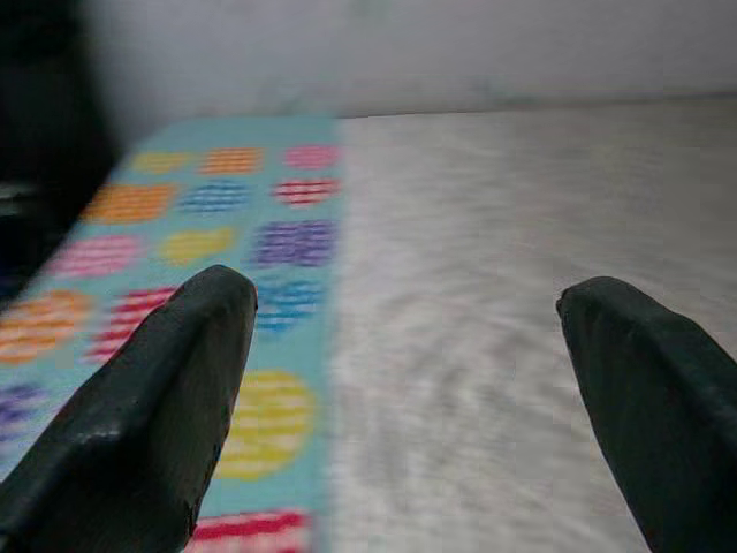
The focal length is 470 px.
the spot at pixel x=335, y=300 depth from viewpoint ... 667 millimeters
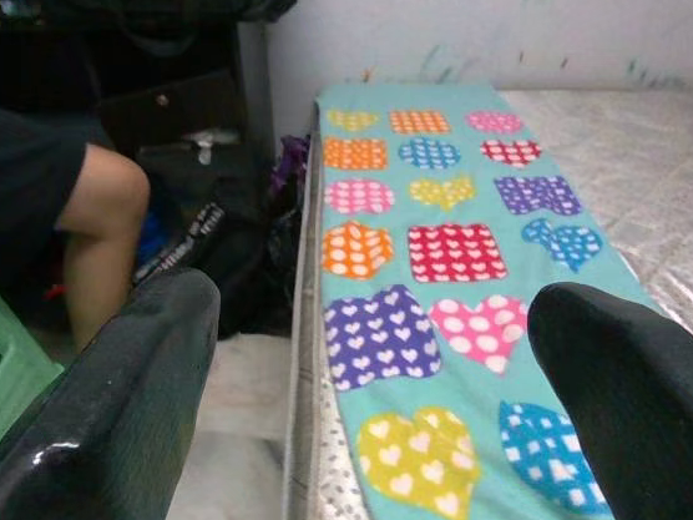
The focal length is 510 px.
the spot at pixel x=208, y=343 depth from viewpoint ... 97 millimeters
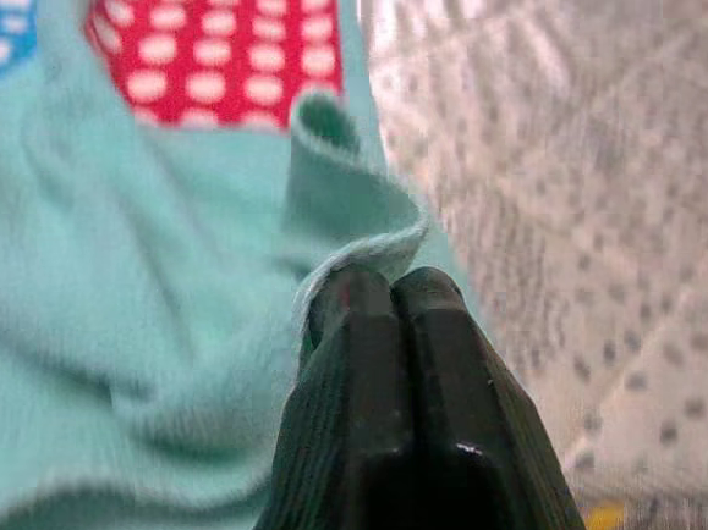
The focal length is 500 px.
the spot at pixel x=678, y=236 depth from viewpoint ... 241 millimeters
